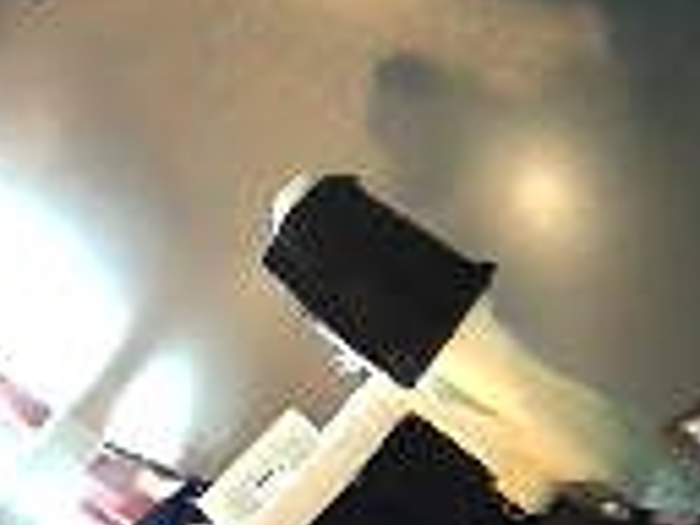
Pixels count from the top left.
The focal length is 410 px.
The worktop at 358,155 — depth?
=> approx. 11.2 cm
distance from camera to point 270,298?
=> approx. 16.0 cm
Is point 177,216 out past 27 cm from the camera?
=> no
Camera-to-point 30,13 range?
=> approx. 9.1 cm
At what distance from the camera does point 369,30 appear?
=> approx. 8.9 cm
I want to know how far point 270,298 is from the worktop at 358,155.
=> approx. 7.2 cm
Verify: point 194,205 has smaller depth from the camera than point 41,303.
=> yes
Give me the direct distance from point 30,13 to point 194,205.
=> approx. 9.0 cm
